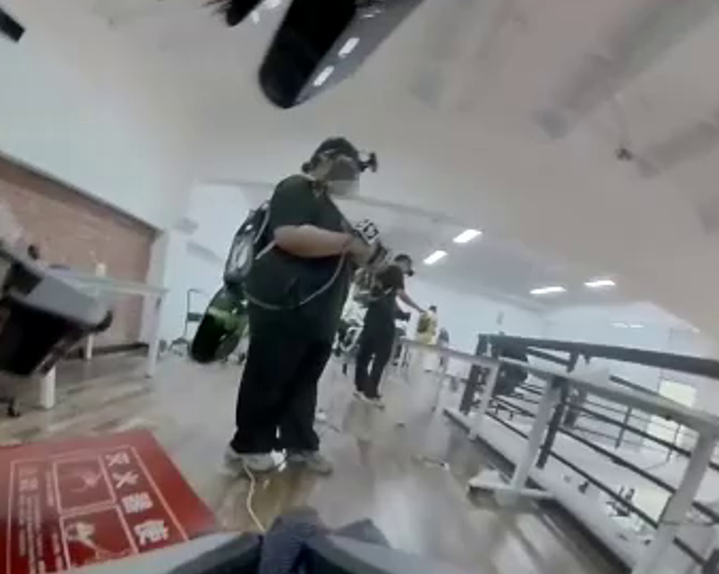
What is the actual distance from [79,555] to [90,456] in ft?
0.46

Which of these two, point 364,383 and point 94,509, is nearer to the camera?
point 94,509

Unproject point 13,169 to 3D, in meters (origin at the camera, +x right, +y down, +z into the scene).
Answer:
(-2.120, -0.969, 1.393)

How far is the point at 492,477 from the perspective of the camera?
1.69 m

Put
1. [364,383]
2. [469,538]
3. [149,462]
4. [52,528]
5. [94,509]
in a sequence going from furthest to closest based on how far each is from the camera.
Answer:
[364,383] > [469,538] > [149,462] > [94,509] > [52,528]

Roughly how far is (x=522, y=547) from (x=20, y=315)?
1.78 metres

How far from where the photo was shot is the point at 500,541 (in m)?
1.13

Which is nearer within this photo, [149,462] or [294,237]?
[149,462]

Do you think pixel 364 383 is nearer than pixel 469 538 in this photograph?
No

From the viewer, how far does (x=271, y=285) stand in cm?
122.1

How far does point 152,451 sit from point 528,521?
1897 millimetres

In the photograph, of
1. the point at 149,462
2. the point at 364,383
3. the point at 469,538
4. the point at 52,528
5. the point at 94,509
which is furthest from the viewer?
the point at 364,383

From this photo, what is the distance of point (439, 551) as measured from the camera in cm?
96.6

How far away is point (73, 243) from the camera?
2051 millimetres

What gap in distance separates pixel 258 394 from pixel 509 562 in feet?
4.23

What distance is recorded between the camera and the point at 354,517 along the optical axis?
3.503ft

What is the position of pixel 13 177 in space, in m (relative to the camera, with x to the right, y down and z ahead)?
(-2.136, -0.916, 1.404)

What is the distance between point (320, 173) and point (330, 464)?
137.7 cm

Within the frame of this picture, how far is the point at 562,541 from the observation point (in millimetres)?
1211

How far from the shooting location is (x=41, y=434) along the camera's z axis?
0.87 meters

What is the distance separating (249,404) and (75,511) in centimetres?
122.3

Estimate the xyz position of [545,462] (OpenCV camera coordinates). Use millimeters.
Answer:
(1383, 1134, 1984)

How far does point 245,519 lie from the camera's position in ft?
2.82
